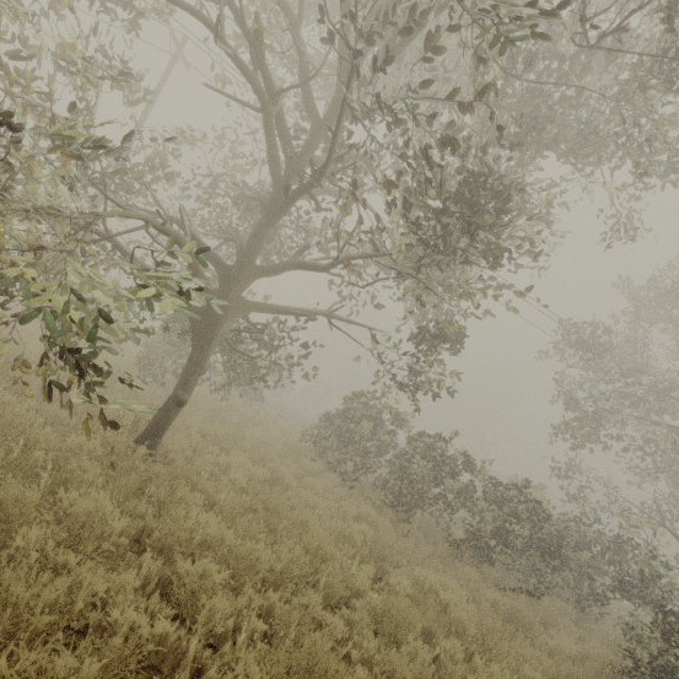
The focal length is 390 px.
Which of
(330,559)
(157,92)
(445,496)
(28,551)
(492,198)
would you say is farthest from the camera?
(157,92)

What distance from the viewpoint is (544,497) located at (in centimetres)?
2254

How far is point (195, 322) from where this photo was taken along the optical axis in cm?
747

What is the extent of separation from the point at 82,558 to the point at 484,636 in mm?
6501

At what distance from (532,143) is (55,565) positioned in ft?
32.4

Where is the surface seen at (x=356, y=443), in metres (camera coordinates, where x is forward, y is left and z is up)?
(13.25, -0.57, -3.54)

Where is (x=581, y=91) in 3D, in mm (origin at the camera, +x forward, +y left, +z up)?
(7502, -4533, 4644)

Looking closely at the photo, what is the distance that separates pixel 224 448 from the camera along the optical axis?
32.0 feet

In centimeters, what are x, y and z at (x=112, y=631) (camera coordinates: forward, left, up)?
(358, 211, -271)

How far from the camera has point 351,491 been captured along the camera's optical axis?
12467mm

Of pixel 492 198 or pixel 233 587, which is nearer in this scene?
pixel 233 587

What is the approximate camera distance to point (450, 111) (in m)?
8.76

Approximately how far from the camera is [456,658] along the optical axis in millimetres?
5818

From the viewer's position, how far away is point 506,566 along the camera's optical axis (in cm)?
1084

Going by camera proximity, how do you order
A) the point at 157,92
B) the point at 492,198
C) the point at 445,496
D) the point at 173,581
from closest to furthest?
the point at 173,581
the point at 492,198
the point at 445,496
the point at 157,92

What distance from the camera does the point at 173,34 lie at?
14414 mm

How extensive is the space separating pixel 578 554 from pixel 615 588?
7.45ft

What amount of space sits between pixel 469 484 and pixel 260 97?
1213 centimetres

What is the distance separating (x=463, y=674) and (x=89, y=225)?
7.67 meters

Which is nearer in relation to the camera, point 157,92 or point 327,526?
point 327,526

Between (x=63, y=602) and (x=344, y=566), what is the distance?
194 inches
